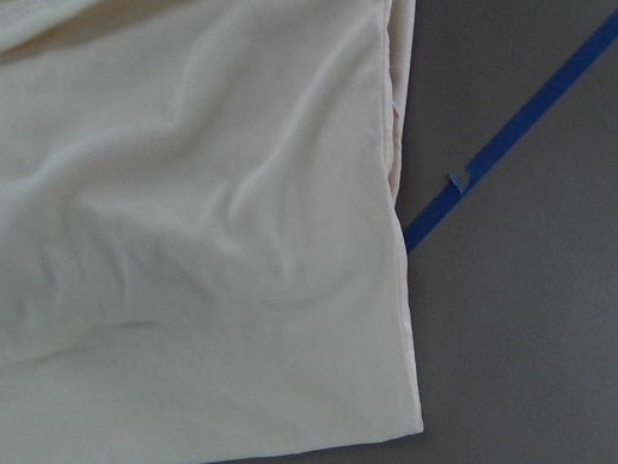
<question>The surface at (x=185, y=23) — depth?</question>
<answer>The surface at (x=185, y=23) sits 27.8 centimetres from the camera.</answer>
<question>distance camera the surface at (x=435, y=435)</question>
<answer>The estimated depth of the surface at (x=435, y=435) from the camera is 28.3 centimetres.</answer>
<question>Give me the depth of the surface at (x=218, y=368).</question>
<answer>The distance between the lens and the surface at (x=218, y=368) is 28.3 centimetres.</answer>
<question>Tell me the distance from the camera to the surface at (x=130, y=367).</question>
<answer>Relative to the camera, the surface at (x=130, y=367) sits at a depth of 28.6 centimetres.</answer>
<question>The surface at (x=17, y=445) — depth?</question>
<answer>The surface at (x=17, y=445) sits 29.0 centimetres from the camera.</answer>
